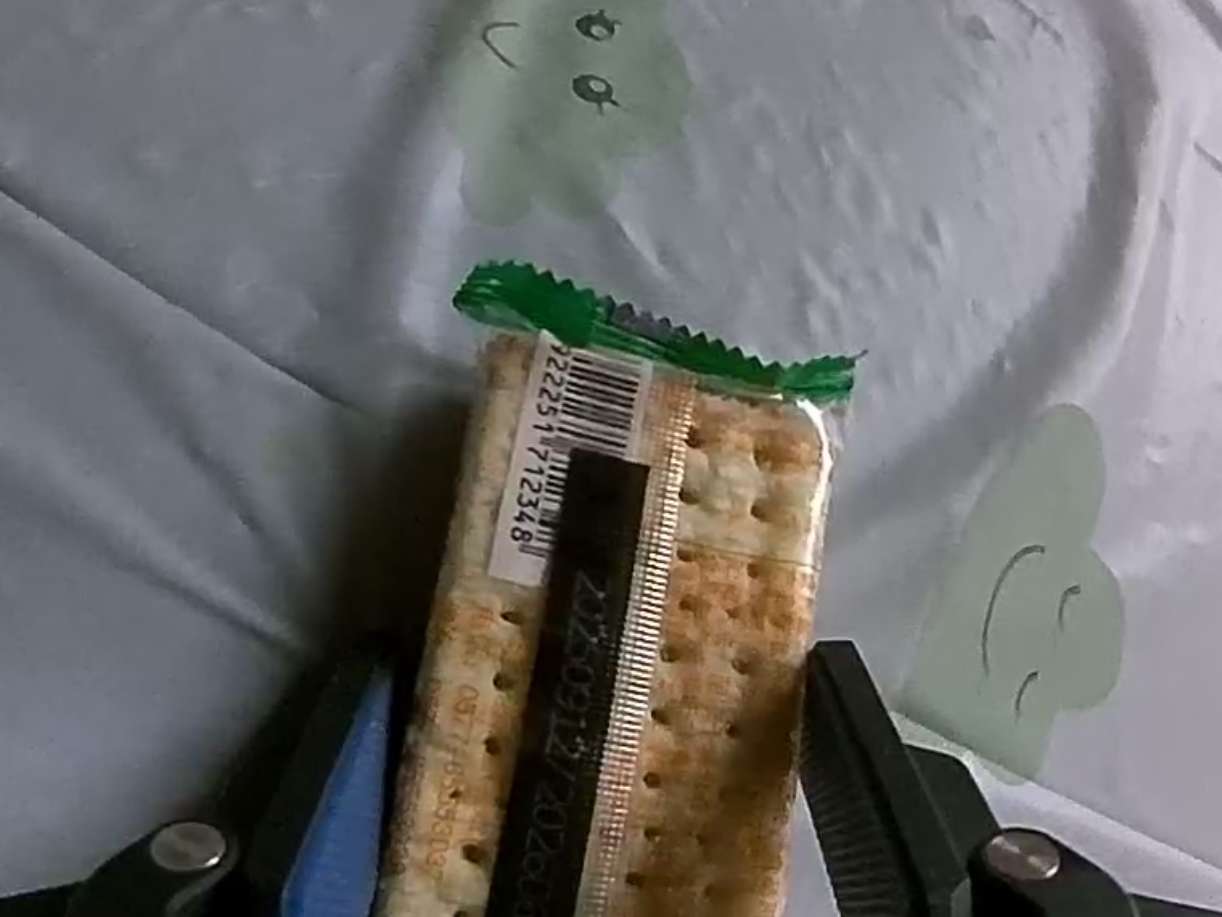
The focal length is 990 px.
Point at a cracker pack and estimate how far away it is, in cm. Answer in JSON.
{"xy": [587, 840], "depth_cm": 9.8}
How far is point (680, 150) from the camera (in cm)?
16.2
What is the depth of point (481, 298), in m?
0.122
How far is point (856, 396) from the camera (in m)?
0.156
